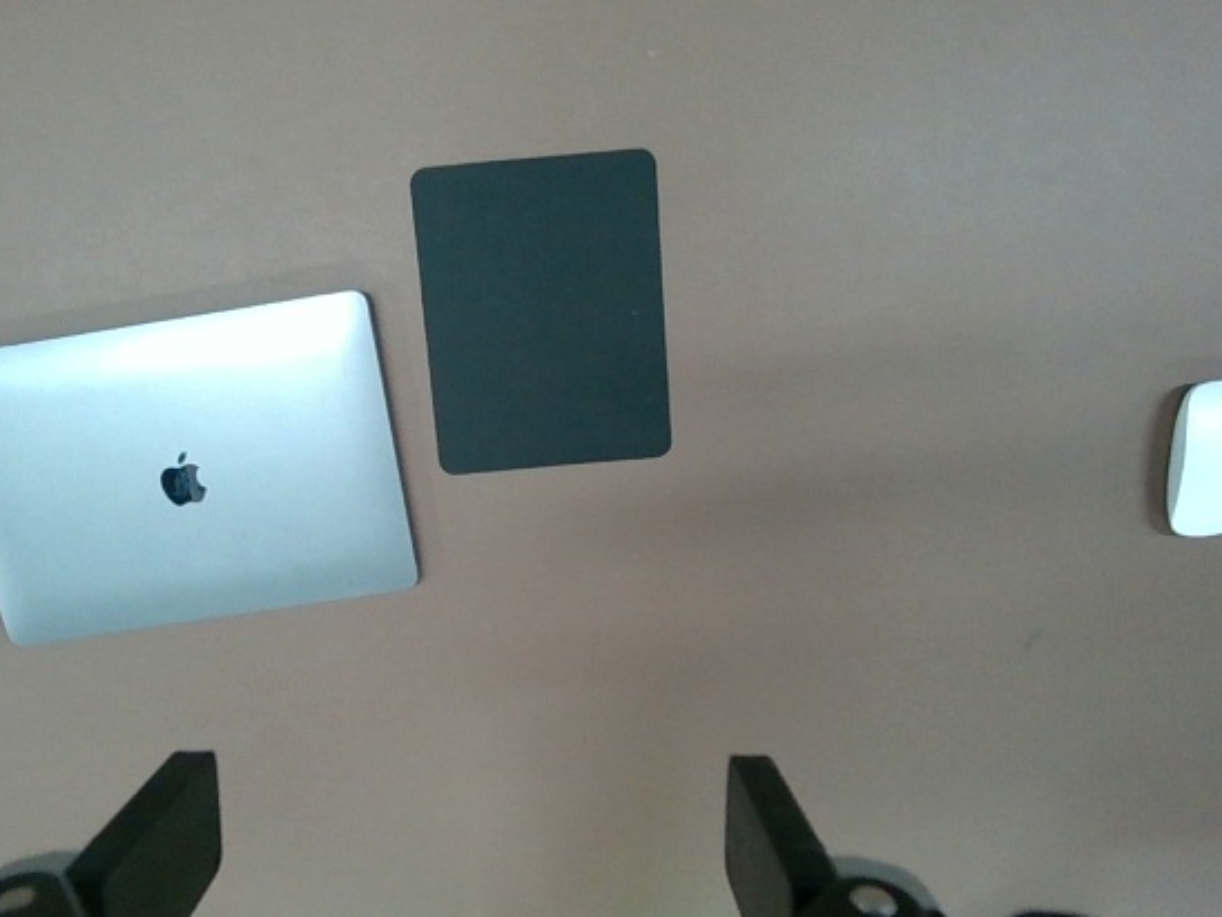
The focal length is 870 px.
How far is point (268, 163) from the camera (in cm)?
57.2
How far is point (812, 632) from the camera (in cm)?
64.5
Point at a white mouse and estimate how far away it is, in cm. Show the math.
Pixel: (1200, 454)
Edge pixels: (1199, 384), (1199, 536)
Span in pixels = 536 − 384 = 152 px
True span ≈ 11.0 cm
Distance = focal length × true span ÷ span in pixels = 870 × 11.0 ÷ 152 = 63.0 cm
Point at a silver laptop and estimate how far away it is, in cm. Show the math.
Pixel: (179, 469)
Edge pixels: (151, 325), (198, 618)
Span in pixels = √((198 − 151)² + (618 − 325)²) = 297 px
True span ≈ 21.1 cm
Distance = focal length × true span ÷ span in pixels = 870 × 21.1 ÷ 297 = 61.8 cm
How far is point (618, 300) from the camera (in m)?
0.59
